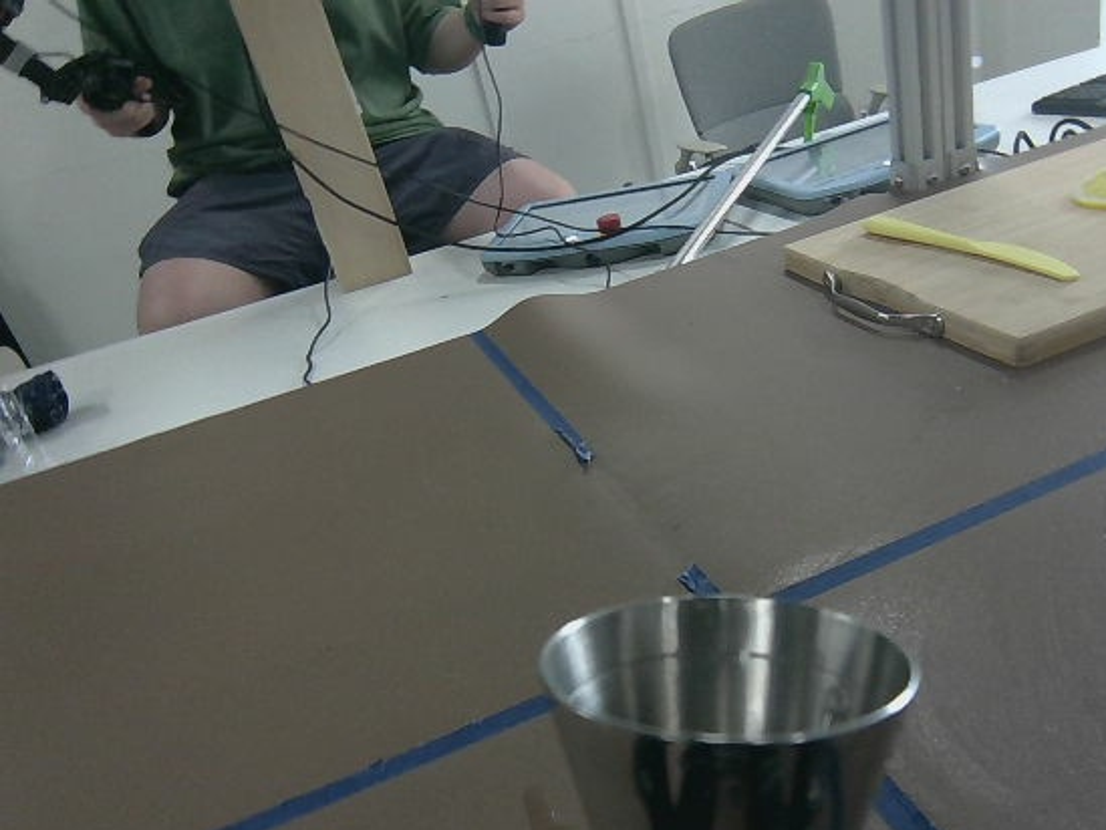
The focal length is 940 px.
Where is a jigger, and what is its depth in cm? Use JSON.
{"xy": [746, 764], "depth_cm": 15.5}
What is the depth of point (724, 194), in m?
1.159
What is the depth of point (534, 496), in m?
0.461
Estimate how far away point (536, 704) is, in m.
0.334
